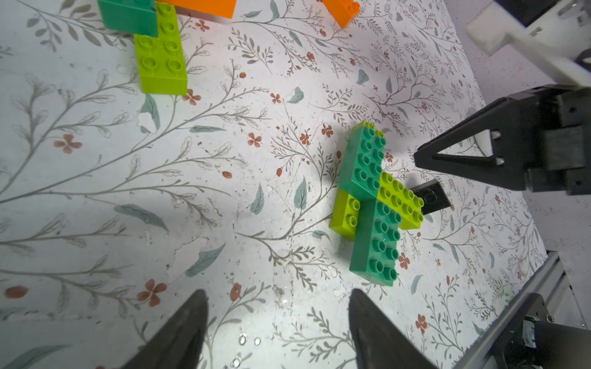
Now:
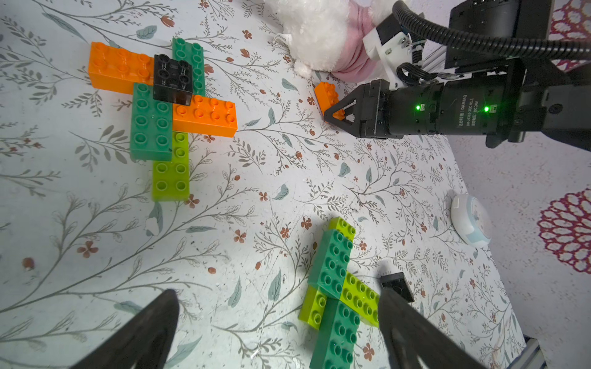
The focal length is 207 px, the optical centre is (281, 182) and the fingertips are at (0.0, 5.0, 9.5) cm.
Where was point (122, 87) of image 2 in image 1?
out of view
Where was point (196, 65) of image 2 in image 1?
out of view
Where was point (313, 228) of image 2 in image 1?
[335, 136]
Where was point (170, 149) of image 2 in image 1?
[153, 11]
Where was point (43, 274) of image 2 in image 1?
[13, 170]
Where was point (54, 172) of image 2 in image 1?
[3, 47]
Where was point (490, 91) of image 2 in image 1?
out of view
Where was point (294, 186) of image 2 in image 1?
[309, 90]
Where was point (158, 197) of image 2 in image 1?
[149, 89]
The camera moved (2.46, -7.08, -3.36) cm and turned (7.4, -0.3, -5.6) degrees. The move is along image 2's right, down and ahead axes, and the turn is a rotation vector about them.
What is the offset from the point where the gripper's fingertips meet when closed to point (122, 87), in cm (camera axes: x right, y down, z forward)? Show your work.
Match in image 1: out of view, so can't triangulate
Depth ≈ 19.8 cm
Right of the camera ≈ -15.1 cm
Down from the camera ≈ -8.5 cm
From the fingertips = (right, down, depth) − fingertips = (-15.1, -8.5, 19.8) − (0.0, 5.0, 9.5) = (-15.1, -13.5, 10.3) cm
Between the fingers? no
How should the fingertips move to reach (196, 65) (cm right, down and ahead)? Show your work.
Match in image 1: out of view, so can't triangulate
Depth ≈ 22.8 cm
Right of the camera ≈ -9.3 cm
Down from the camera ≈ -12.0 cm
From the fingertips = (right, down, depth) − fingertips = (-9.3, -12.0, 22.8) − (0.0, 5.0, 9.5) = (-9.3, -17.0, 13.3) cm
Between the fingers? no
